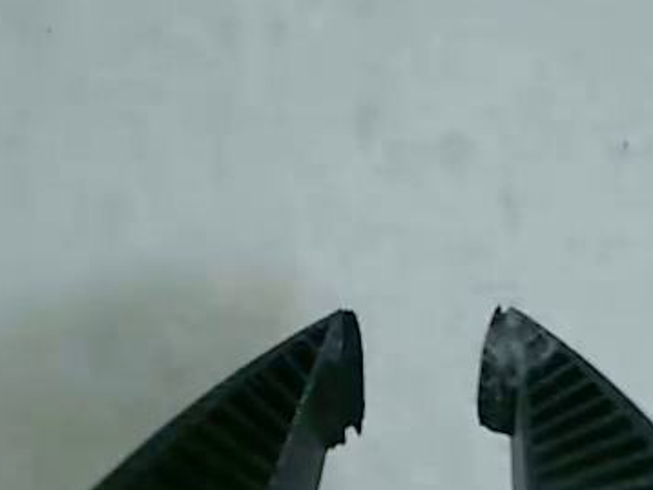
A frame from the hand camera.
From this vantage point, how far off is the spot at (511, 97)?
around 197 mm
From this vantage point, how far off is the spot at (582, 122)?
around 199 mm
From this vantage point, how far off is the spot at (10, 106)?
around 179 mm
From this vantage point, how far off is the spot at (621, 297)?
around 190 mm
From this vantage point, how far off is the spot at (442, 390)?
around 179 mm
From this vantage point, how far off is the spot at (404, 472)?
around 174 mm
